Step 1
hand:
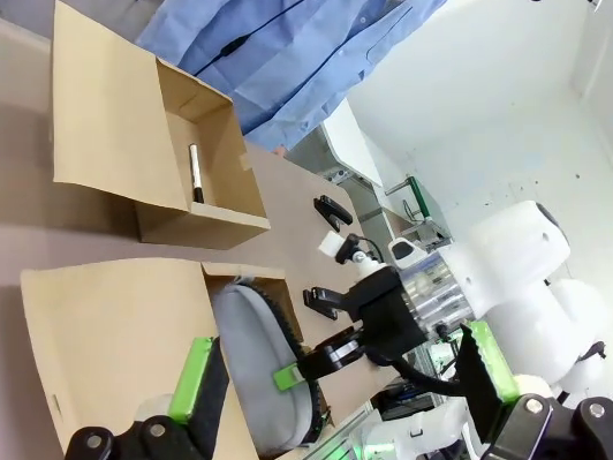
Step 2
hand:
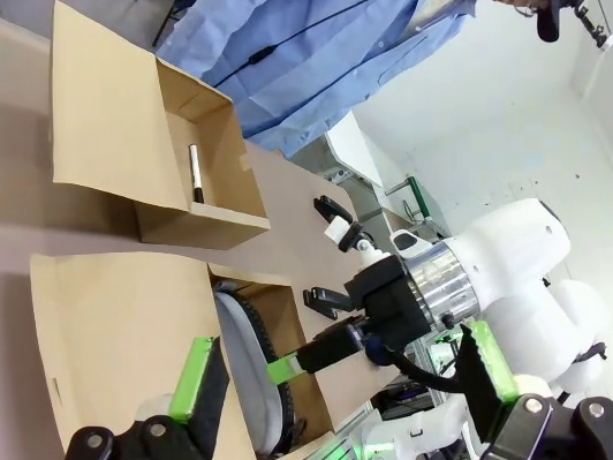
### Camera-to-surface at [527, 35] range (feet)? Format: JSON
{"result_ft": 8.8}

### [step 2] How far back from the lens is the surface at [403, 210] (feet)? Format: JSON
{"result_ft": 8.0}

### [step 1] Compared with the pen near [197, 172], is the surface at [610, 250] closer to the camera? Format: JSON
{"result": false}

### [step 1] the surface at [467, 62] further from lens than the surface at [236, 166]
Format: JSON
{"result": true}

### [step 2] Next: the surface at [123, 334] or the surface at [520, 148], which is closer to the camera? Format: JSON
{"result": "surface at [123, 334]"}

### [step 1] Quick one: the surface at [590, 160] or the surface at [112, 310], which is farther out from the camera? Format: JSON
{"result": "surface at [590, 160]"}

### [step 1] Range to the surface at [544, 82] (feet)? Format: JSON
{"result_ft": 10.4}

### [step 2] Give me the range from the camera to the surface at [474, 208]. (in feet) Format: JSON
{"result_ft": 11.4}

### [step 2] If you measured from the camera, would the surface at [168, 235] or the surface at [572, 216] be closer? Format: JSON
{"result": "surface at [168, 235]"}

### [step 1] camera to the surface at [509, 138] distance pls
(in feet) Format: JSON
{"result_ft": 11.3}

